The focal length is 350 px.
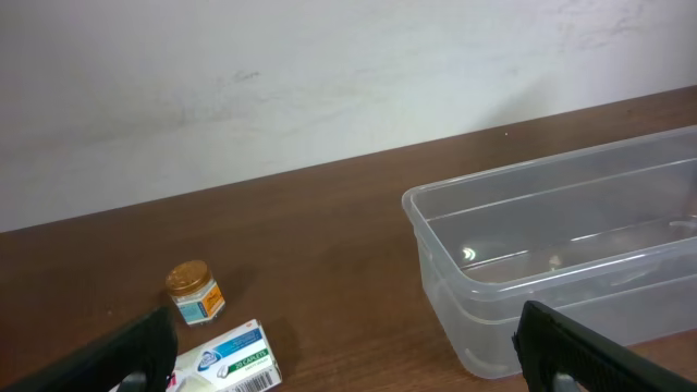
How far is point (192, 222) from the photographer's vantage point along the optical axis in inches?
20.09

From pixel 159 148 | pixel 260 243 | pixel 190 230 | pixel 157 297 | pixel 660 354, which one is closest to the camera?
pixel 660 354

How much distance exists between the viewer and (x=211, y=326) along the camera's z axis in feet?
1.087

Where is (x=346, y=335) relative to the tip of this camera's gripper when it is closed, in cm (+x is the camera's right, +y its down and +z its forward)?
(-0.2, 8.4, 20.4)

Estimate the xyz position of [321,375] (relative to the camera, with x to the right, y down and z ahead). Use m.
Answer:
(-0.022, 0.137, 0.272)

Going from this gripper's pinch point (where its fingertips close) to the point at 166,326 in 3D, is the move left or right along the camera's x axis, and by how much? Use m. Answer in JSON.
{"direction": "left", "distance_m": 0.047}

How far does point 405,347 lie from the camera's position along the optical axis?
28.2 centimetres

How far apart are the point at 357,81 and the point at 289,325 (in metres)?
0.400

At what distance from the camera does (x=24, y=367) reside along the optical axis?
1.053 ft

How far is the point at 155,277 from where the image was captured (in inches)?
16.19

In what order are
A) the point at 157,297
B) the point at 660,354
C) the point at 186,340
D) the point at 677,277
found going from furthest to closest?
the point at 157,297 > the point at 186,340 > the point at 660,354 > the point at 677,277

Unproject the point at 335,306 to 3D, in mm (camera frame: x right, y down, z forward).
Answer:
(-13, 103, 331)

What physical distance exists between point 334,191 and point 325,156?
111mm

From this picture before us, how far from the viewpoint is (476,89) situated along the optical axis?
2.024 ft

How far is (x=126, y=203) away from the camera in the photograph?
58.9 centimetres

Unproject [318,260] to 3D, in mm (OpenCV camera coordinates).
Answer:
(-35, 71, 393)

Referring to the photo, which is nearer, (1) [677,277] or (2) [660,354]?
(1) [677,277]

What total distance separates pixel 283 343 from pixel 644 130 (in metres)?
0.627

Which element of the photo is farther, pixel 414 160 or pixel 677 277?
pixel 414 160

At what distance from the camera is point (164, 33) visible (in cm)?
48.9

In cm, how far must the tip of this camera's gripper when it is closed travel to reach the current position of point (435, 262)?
14.7

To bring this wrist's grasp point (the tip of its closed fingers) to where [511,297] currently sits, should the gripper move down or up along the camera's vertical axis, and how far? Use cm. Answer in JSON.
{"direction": "down", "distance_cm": 2.3}

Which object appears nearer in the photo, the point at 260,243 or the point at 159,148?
the point at 260,243

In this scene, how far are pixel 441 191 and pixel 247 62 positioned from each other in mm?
379

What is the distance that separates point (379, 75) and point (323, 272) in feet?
1.147

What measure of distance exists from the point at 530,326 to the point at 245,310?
11.96 inches

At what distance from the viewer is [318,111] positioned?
0.581m
